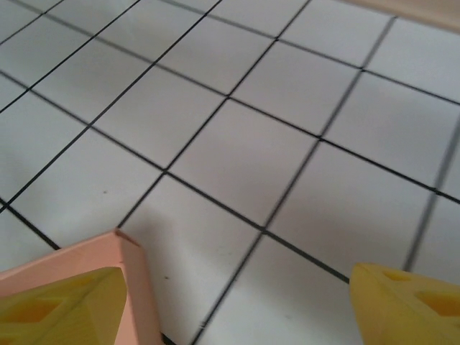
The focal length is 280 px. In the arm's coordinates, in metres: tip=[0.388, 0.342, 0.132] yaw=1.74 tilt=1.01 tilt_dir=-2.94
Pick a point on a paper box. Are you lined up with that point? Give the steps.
Paper box: at (112, 249)
Going straight down, the gripper lands at: (245, 314)
Gap right in the image ≈ -0.085 m
Gap up in the image ≈ 0.037 m
Image right, in the arm's axes = (cos(yaw), sin(yaw)) = (cos(1.74), sin(1.74)) = (-0.168, 0.986)
Image up, in the arm's axes = (-sin(yaw), cos(yaw)) = (-0.986, -0.168)
Move = gap right · image right + gap up · image up = -0.085 · (-0.168, 0.986) + 0.037 · (-0.986, -0.168) = (-0.022, -0.090) m
New position = tip + move = (0.388, 0.342) + (-0.022, -0.090) = (0.366, 0.252) m
Distance to move = √((-0.022)² + (-0.090)²) = 0.093 m
Lined up (within 0.02 m)? 0.093 ≥ 0.02, so no
